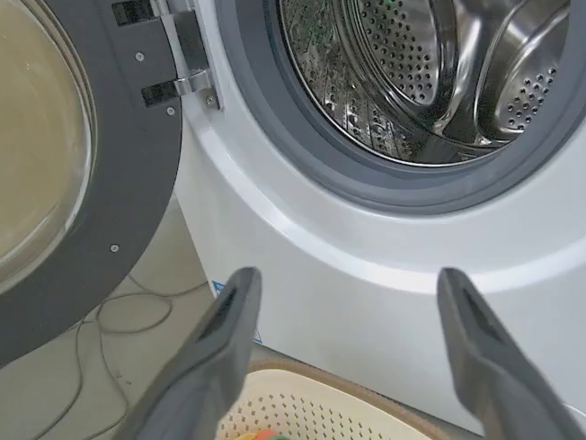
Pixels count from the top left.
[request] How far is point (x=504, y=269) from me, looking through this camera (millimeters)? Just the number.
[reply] 378
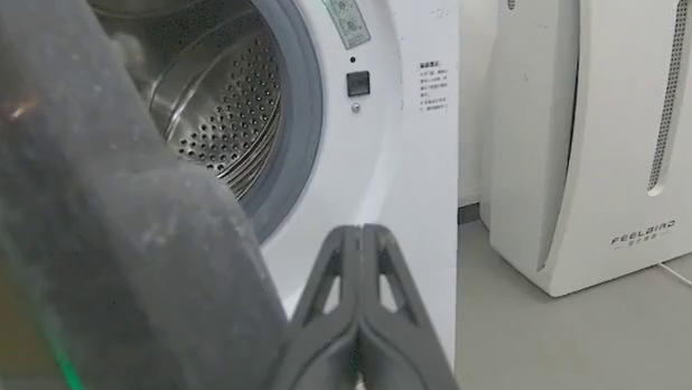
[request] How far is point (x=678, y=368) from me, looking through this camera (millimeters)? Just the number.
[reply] 774
